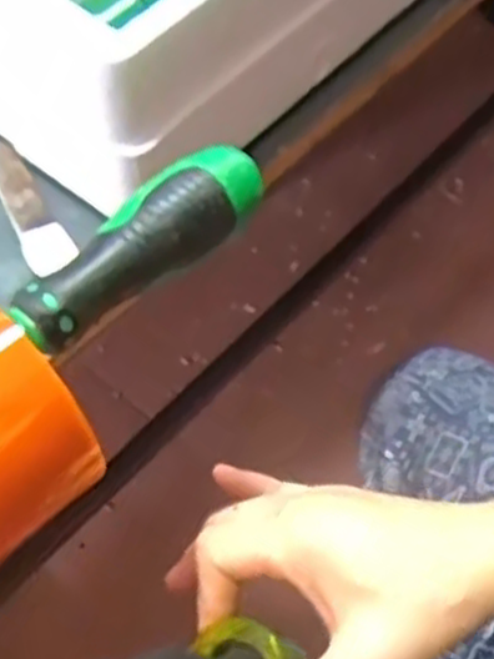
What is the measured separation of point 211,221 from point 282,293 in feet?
3.283

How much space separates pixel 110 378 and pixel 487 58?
0.656 m

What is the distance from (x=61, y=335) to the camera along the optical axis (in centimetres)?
31.6

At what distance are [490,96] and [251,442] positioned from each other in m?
0.573

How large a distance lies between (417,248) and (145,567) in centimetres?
59.3

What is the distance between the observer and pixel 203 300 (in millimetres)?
1288

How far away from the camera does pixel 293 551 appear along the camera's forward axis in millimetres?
374

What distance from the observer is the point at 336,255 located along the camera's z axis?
1352 millimetres

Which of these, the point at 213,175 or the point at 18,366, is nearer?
the point at 18,366

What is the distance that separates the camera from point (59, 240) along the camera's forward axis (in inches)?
17.12

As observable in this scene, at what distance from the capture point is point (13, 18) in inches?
15.60

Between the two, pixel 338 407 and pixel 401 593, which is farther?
pixel 338 407

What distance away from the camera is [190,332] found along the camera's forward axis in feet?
4.170

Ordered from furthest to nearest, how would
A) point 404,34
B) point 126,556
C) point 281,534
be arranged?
point 126,556 → point 404,34 → point 281,534

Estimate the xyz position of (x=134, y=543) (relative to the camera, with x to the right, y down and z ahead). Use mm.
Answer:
(-135, 257, 1137)

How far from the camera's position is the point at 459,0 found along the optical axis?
54.5 cm

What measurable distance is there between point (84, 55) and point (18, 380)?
0.465ft

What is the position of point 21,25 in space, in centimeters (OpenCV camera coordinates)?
(-9.0, -12.1, 39.4)

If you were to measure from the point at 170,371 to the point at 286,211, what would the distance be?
295 millimetres

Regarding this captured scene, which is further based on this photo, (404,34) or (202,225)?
(404,34)

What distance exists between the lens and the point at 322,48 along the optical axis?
0.484 m

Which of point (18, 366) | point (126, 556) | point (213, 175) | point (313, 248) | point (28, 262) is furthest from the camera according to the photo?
point (313, 248)

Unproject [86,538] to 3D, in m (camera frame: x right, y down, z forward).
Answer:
(-0.188, 0.246, 1.117)
